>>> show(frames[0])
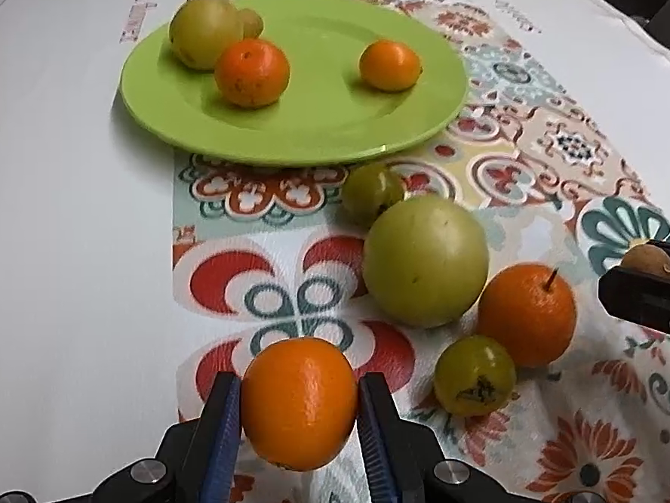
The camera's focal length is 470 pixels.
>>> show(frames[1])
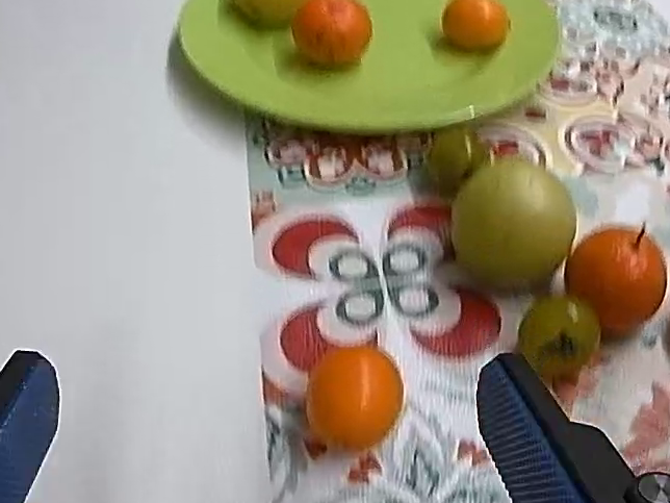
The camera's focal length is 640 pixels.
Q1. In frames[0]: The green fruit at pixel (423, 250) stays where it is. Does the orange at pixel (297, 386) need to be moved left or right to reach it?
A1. Right.

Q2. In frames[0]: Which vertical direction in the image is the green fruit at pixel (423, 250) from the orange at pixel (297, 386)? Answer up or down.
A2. Up.

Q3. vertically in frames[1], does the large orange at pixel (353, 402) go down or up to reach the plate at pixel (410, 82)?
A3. Up.

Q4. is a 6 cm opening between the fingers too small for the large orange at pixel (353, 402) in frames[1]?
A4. Nope.

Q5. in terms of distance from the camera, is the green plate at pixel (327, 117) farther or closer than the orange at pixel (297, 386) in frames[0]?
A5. Farther.

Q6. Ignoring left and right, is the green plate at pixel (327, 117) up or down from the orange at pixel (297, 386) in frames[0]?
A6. Up.

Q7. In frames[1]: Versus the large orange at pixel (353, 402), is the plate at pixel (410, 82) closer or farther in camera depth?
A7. Farther.

